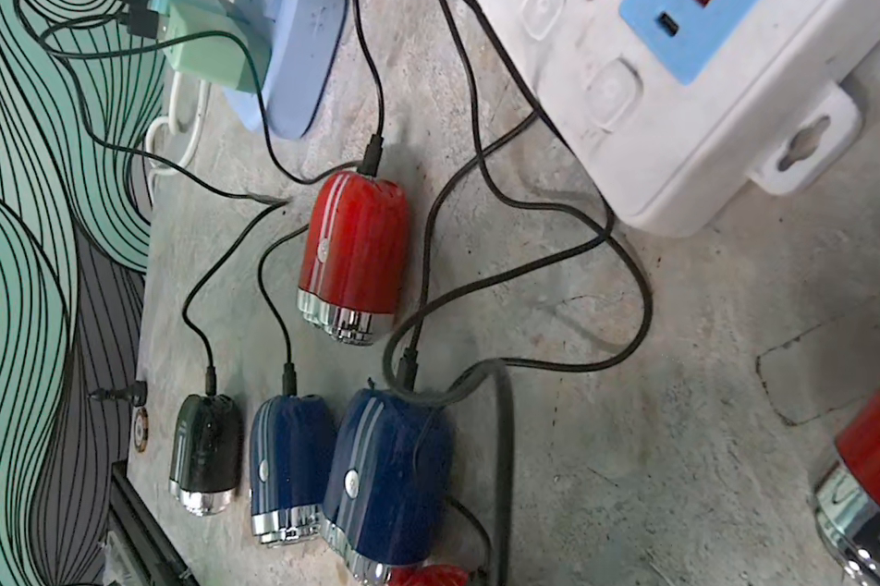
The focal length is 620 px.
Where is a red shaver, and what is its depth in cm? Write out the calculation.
Position in the image: (356, 246)
Opposite edges: (305, 250), (403, 265)
Apparent span = √((403 − 305)² + (265 − 250)²) = 99 px
Physical span ≈ 4.5 cm
Depth = focal length × physical span / apparent span = 620 × 4.5 / 99 = 28.2 cm
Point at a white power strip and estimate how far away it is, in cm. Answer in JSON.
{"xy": [682, 68], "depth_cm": 15.1}
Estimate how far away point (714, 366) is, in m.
0.17
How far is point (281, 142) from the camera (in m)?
0.38
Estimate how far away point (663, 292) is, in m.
0.18
